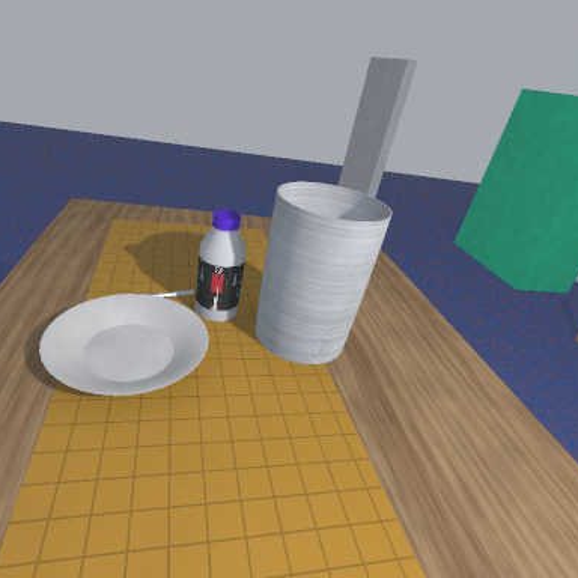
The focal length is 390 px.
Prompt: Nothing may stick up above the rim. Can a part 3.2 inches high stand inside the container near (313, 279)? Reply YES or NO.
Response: YES

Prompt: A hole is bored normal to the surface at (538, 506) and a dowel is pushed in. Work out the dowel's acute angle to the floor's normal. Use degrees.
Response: about 0°

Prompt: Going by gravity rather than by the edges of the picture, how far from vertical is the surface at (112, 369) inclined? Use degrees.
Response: about 90°

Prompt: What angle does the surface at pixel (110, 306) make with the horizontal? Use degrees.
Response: about 31°

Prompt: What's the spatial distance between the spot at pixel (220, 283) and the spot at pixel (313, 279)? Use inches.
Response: about 4.6 inches

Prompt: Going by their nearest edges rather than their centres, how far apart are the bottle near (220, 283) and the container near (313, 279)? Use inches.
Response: about 1.0 inches

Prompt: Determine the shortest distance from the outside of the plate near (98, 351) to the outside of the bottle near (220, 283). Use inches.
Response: about 0.9 inches

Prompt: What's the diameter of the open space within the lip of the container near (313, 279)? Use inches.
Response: about 4.3 inches

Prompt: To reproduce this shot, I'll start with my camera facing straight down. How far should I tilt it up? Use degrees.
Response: about 61°

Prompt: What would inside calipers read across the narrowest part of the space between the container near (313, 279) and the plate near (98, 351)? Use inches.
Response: about 2.4 inches

